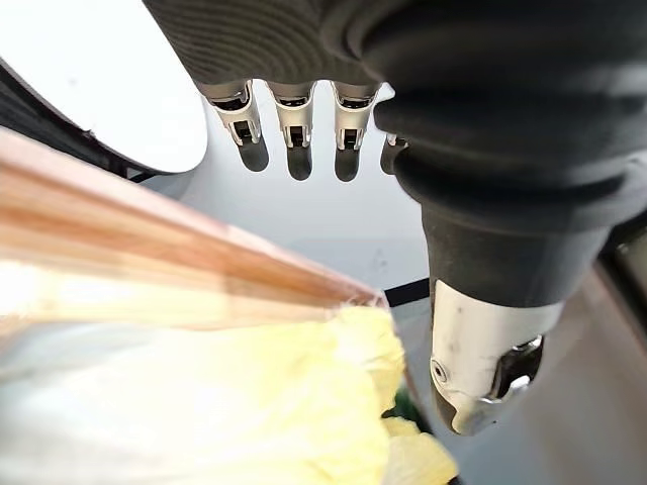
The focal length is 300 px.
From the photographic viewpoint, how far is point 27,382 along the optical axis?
0.382 feet

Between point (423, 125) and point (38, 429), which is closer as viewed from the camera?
point (423, 125)

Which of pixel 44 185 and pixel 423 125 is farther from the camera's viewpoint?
pixel 44 185

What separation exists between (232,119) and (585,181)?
0.443 feet

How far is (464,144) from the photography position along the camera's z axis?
54 millimetres

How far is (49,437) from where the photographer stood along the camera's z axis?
0.111 meters

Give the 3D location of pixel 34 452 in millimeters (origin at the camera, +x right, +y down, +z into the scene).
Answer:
(-106, 72, 107)

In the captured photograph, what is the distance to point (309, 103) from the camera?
14.6cm

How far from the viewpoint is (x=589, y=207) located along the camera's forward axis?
0.055 meters

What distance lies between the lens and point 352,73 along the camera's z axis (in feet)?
0.269

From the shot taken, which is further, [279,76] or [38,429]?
[38,429]

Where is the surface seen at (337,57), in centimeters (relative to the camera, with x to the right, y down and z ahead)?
(0.1, -4.5, 7.1)

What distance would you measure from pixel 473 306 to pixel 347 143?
0.123 meters

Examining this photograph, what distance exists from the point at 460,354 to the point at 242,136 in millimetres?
138

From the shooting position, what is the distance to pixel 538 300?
0.074 m

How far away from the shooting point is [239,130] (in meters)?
0.150

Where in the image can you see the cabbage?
(253,403)

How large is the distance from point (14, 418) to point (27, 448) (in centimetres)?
1.2
